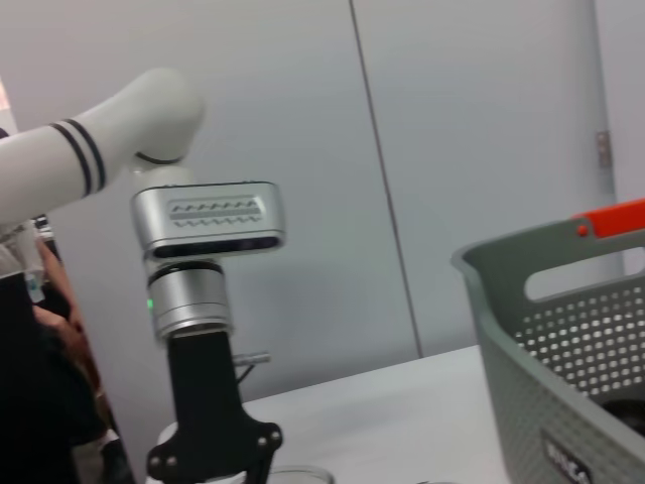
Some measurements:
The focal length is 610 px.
The bin wall at 564,403 closer than the spot at pixel 111,111? Answer: Yes
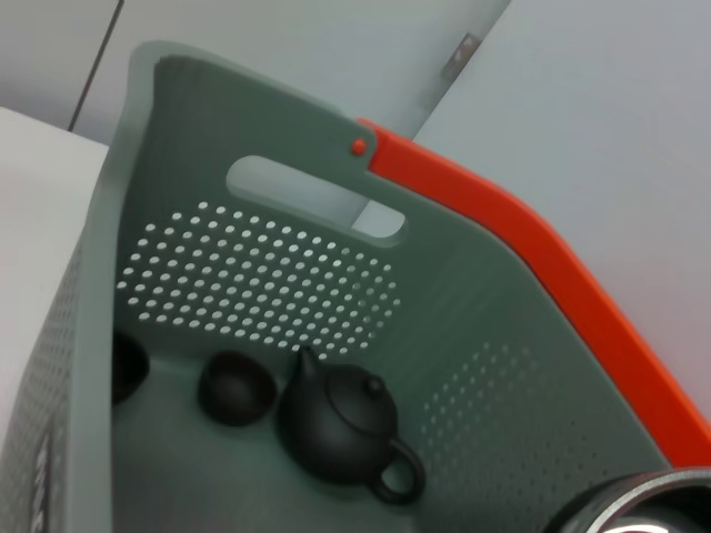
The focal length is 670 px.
The small dark cup at 234,388 closer than the spot at pixel 378,129? Answer: No
